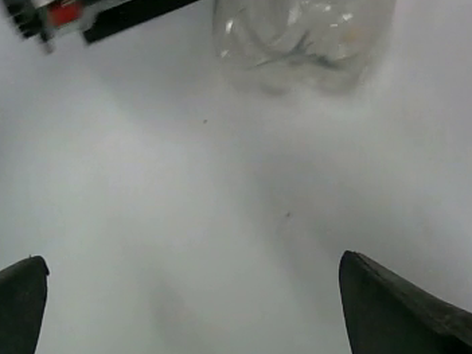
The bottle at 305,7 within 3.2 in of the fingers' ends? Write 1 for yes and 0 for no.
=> 0
